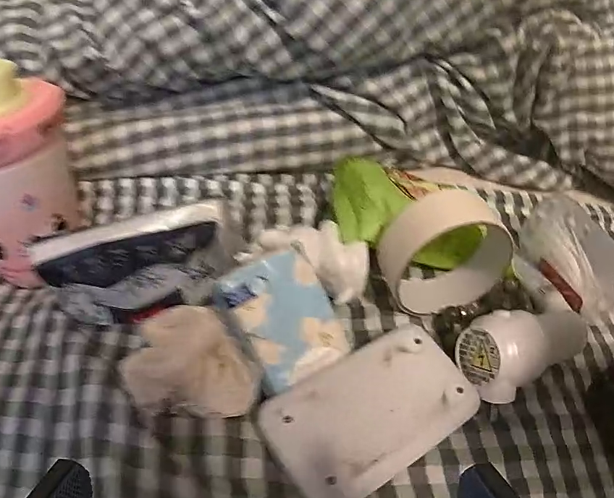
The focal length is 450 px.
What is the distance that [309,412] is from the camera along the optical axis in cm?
19.8

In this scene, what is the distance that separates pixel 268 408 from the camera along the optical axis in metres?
0.199

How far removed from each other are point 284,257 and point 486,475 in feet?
0.518

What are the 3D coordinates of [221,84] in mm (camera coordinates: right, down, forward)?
(-68, -141, 354)

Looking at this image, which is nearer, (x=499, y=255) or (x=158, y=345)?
(x=158, y=345)

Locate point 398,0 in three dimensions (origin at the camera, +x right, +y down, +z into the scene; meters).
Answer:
(0.071, -0.193, 0.299)

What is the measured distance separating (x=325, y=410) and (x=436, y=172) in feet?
0.969

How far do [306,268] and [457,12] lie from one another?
261 millimetres

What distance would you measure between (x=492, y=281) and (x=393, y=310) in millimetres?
70

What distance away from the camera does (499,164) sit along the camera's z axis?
41.0cm

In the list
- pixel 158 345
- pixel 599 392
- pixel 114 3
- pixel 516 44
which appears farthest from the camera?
pixel 516 44

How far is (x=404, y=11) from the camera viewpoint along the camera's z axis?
308mm

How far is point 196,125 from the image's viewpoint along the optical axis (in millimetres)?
349

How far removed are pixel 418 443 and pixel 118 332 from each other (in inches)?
7.39

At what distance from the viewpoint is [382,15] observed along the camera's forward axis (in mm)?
306

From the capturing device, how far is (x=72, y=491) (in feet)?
0.261

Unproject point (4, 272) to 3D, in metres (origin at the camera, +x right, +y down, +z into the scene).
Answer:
(-0.224, 0.008, 0.279)

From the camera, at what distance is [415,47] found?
1.131ft

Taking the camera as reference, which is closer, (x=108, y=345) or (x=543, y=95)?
(x=108, y=345)

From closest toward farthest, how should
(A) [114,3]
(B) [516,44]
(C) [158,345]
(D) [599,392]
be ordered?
1. (C) [158,345]
2. (D) [599,392]
3. (A) [114,3]
4. (B) [516,44]

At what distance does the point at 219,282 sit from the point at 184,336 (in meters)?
0.040

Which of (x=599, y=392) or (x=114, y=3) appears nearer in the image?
(x=599, y=392)

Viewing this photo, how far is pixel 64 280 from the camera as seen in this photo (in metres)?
0.229
